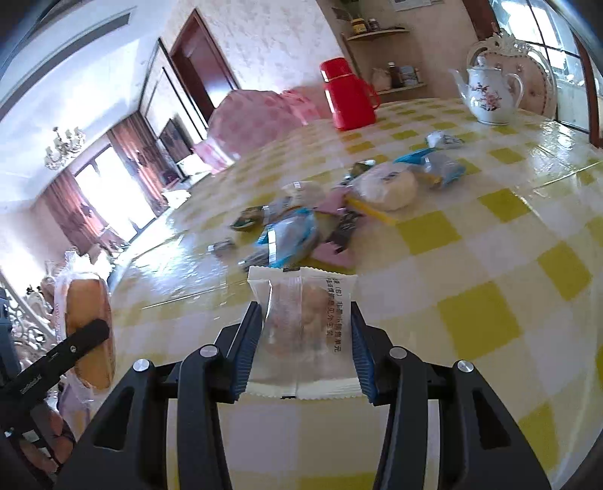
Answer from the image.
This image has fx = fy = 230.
Prompt: Determine whether the surface at column 429, row 137 is positioned at a distance of less than 0.18 m from the camera.
Response: no

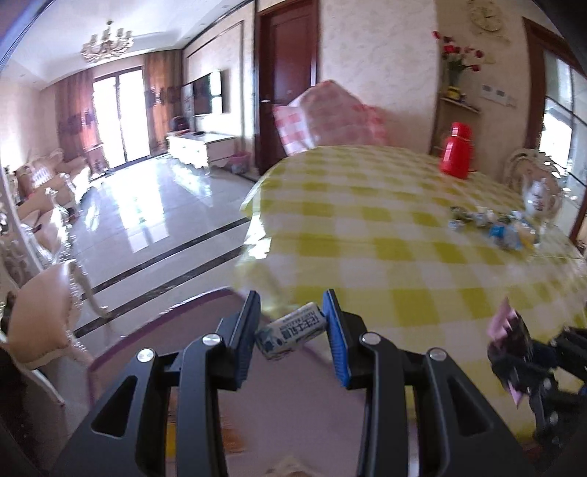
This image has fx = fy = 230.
Prompt: Determine whether the surface at column 108, row 156 is positioned at a distance of less than 6 m from the camera.
Response: yes

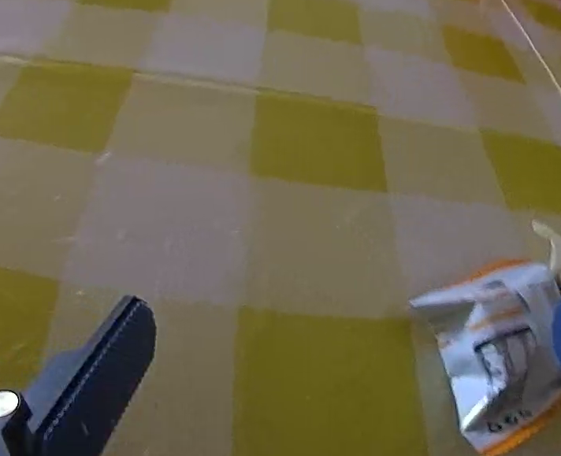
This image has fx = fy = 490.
Prompt: Determine whether the surface at column 191, row 349 is positioned at a distance of less than 0.21 m from the camera.
Response: yes

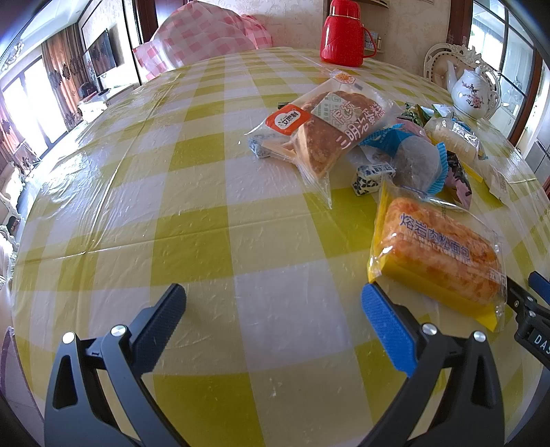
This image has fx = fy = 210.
Prompt: Determine whether the surface at column 318, row 387 is positioned at a distance of less than 0.2 m from the camera.
Response: yes

